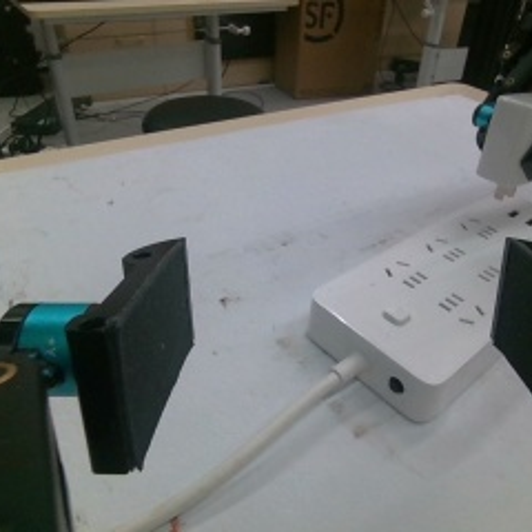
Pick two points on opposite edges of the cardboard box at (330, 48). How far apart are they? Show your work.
True span ≈ 58.4 cm
Opposite edges: (275, 48), (377, 48)
Apparent span = 377 − 275 = 102 px
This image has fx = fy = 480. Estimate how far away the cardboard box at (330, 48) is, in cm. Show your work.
Distance = focal length × true span / apparent span = 480 × 58.4 / 102 = 274.8 cm
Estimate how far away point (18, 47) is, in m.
2.319
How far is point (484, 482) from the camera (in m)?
0.217
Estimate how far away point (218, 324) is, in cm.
28.7
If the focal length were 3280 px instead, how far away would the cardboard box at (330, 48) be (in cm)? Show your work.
Distance = focal length × true span / apparent span = 3280 × 58.4 / 102 = 1878.0 cm
